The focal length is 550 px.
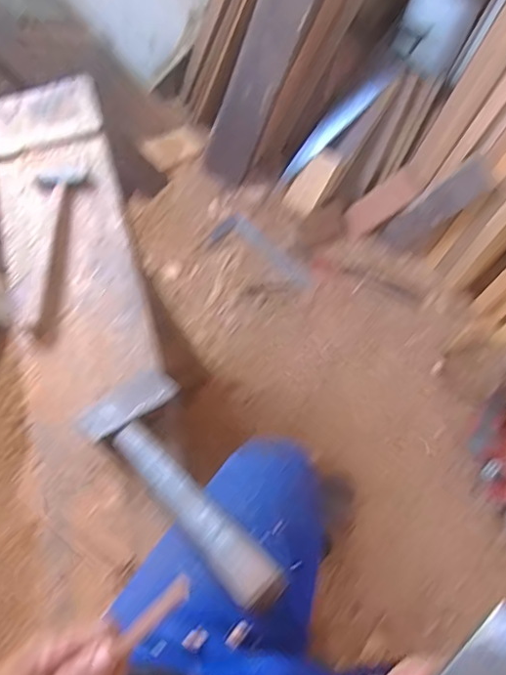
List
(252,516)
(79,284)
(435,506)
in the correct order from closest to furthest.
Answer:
(252,516), (79,284), (435,506)

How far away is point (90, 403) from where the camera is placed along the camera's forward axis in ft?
2.336

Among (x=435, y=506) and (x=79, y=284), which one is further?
(x=435, y=506)

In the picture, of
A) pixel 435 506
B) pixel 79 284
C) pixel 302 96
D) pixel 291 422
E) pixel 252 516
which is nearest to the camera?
pixel 252 516

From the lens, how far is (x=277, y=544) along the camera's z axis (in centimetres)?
56.6

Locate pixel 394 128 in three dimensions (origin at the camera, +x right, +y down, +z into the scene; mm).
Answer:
(360, -531, 1413)

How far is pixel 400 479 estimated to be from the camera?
4.020 feet

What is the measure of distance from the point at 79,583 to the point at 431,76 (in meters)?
1.339

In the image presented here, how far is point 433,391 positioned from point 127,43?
1.278 meters

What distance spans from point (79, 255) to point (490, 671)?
74.9 cm

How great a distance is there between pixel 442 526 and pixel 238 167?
1035mm

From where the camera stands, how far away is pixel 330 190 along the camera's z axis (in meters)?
1.496

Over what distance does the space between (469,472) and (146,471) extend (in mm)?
868

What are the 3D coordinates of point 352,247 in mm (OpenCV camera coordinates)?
(264, -238, 1471)

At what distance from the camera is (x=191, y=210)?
60.13 inches

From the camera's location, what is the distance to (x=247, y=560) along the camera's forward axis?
499mm

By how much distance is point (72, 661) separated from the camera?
0.341 m

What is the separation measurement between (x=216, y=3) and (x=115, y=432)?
1346 mm

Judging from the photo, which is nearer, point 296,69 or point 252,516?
point 252,516

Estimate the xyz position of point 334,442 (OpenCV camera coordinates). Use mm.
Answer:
(192, 248, 1296)

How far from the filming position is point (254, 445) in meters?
0.661

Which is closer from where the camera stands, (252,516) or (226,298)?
(252,516)

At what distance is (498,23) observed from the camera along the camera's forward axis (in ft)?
3.530
